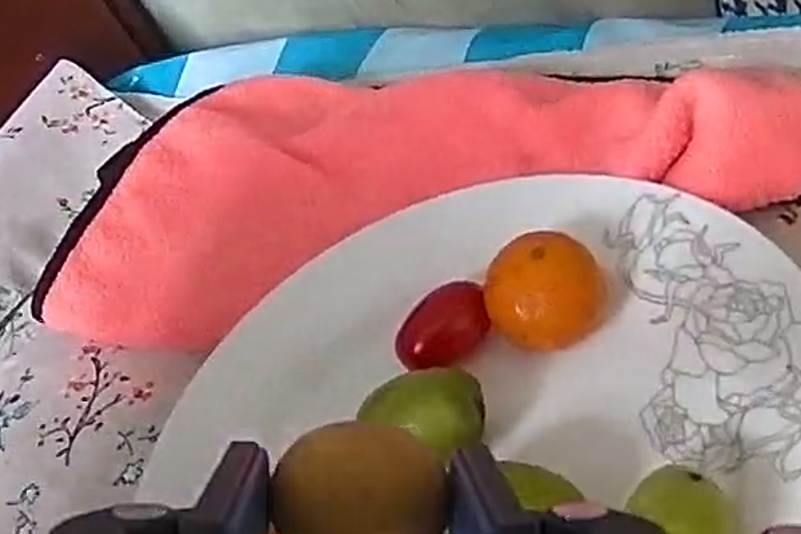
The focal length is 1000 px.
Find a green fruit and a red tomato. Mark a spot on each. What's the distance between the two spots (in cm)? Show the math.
Green fruit: at (436, 406), depth ~ 25.0 cm
Red tomato: at (444, 327), depth ~ 27.5 cm
Gap in the image plane ~ 1.8 cm
Depth gap = 27.5 - 25.0 = 2.5 cm
Straight-line distance = sqrt(gap in the image plane**2 + depth gap**2) = sqrt(1.8**2 + 2.5**2) = 3.1 cm
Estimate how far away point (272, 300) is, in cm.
32.4
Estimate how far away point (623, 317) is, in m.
0.27
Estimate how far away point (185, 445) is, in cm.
30.1
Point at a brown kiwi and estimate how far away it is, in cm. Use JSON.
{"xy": [355, 490], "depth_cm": 13.0}
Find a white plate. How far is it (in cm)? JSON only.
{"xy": [718, 358], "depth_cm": 24.1}
